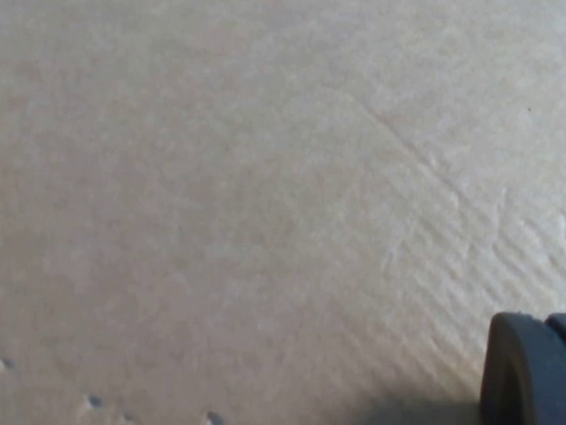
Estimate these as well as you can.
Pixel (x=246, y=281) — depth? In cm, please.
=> about 13.2 centimetres
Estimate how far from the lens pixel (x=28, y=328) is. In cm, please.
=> about 12.3 centimetres
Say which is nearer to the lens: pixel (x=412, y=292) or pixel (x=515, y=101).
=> pixel (x=412, y=292)
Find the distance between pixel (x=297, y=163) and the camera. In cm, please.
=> about 14.9 centimetres
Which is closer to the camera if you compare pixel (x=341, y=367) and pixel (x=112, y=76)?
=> pixel (x=341, y=367)
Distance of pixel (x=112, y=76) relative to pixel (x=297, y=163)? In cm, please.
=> about 4.9 centimetres
